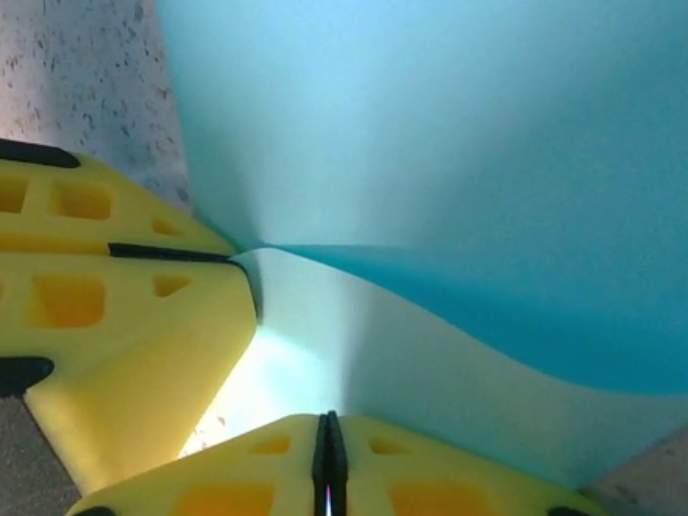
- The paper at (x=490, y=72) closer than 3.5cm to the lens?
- Nope.
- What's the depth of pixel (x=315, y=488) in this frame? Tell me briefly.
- About 7.1cm from the camera.
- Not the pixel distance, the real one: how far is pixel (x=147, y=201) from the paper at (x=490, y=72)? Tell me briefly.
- Estimated: 6.5cm.
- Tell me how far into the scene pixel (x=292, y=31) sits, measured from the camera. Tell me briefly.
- Roughly 8.2cm.
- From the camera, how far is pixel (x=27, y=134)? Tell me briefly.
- Maybe 17.1cm.
